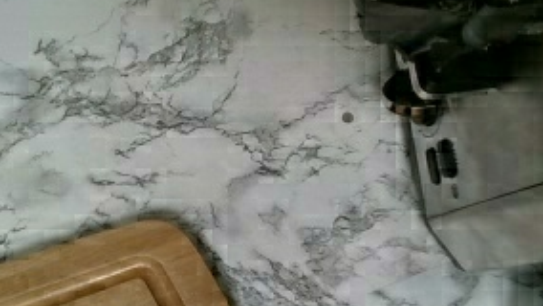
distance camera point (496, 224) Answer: 8.4 inches
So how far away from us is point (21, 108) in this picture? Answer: 11.3 inches
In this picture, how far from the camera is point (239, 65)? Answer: 11.9 inches
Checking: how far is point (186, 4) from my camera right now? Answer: 12.1 inches
